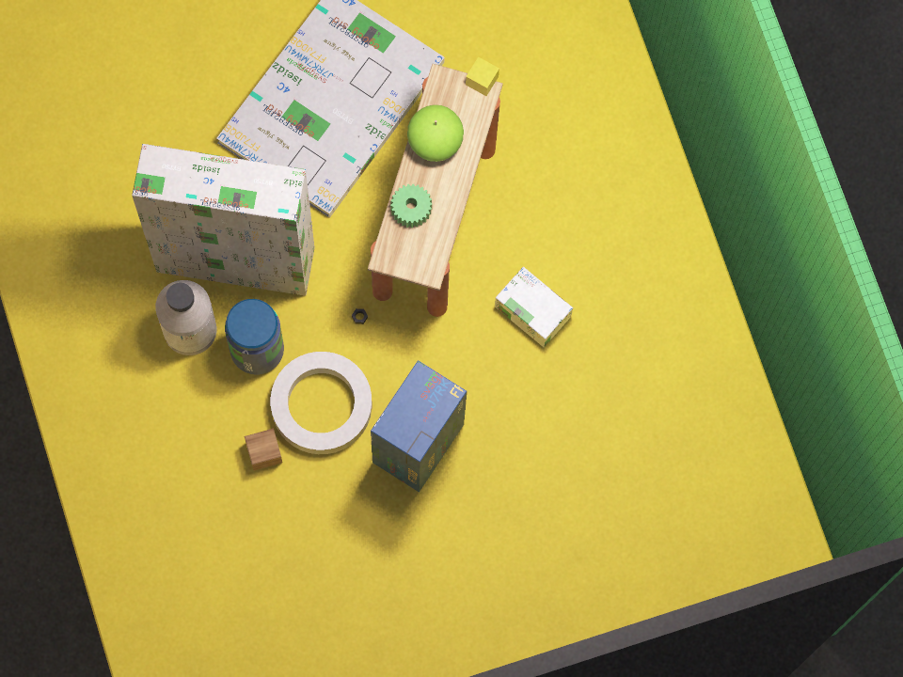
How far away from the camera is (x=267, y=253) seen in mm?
2910

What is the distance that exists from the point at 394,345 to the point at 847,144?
98.7 cm

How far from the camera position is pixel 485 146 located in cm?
305.7

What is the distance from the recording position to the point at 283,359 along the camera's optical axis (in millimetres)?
3035

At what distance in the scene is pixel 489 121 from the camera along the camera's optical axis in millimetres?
2938

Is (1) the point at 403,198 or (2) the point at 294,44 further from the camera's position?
(2) the point at 294,44

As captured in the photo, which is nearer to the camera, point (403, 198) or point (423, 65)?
point (403, 198)

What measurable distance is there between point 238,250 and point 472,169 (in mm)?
273

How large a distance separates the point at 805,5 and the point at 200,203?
132.7 cm

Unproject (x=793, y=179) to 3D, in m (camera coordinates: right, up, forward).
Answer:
(0.381, 0.178, 2.948)

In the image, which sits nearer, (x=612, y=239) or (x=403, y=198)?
(x=403, y=198)

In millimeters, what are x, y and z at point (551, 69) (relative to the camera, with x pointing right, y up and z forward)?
(119, 319, 3132)

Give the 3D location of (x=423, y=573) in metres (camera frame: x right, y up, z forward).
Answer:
(-0.031, -0.264, 2.974)

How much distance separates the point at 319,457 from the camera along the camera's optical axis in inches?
118.36

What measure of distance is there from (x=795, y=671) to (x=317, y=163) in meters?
1.018

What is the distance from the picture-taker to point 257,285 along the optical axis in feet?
9.986

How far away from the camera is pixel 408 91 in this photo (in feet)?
10.180

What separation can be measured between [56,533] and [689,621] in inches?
48.69

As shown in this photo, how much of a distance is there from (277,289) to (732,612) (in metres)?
0.717

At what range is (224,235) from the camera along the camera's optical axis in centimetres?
287.0

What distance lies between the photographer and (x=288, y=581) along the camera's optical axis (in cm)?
296.9
